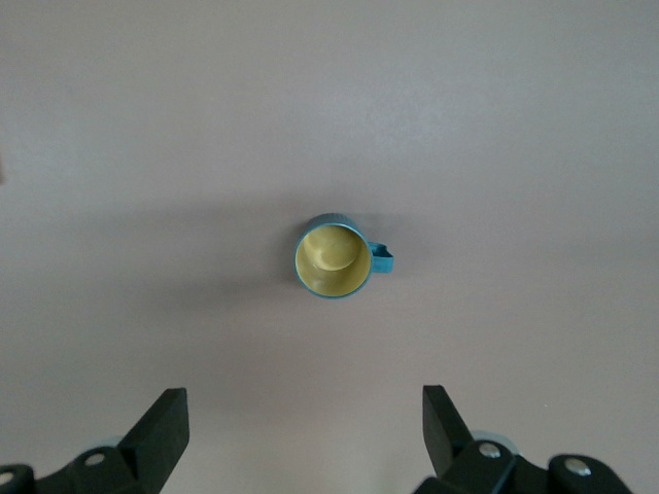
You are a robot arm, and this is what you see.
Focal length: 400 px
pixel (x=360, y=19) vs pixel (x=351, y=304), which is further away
Pixel (x=351, y=304).
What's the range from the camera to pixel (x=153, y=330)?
~529 mm.
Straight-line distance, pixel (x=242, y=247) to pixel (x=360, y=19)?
~301 mm.
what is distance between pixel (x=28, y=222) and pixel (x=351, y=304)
~421 mm.
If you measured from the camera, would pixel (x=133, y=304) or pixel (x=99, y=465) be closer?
Pixel (x=99, y=465).
